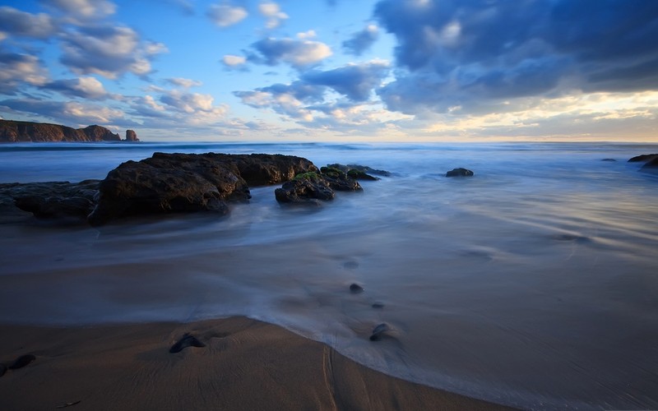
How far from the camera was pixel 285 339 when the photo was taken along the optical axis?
210 cm

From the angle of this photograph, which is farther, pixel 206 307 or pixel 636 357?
pixel 206 307

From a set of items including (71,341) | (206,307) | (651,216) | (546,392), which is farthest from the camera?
(651,216)

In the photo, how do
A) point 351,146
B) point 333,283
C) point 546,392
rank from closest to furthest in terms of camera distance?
1. point 546,392
2. point 333,283
3. point 351,146

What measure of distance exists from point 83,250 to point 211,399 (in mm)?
3534

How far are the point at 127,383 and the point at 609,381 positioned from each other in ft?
8.25

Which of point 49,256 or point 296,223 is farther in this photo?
point 296,223

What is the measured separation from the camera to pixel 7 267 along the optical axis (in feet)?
11.2

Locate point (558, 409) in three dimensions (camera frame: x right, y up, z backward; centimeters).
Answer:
(110, -98, -156)

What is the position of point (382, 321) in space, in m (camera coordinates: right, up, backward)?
(0.38, -0.83, -2.33)

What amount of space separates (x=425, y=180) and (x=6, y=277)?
12229 mm

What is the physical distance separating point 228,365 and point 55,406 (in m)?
0.76

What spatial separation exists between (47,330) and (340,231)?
3.71m

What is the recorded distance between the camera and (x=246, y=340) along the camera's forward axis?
2.07 m

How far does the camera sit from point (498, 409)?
1.56m

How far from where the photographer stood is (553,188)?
10.4 meters

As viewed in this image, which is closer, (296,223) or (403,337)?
(403,337)

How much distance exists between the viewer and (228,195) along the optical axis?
756 centimetres

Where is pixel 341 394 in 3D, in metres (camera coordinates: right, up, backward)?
(0.06, -0.94, -1.61)

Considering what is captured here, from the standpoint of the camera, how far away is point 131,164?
6.29 meters

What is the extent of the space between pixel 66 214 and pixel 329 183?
601 centimetres

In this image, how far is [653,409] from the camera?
1542 mm

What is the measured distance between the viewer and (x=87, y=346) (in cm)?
200
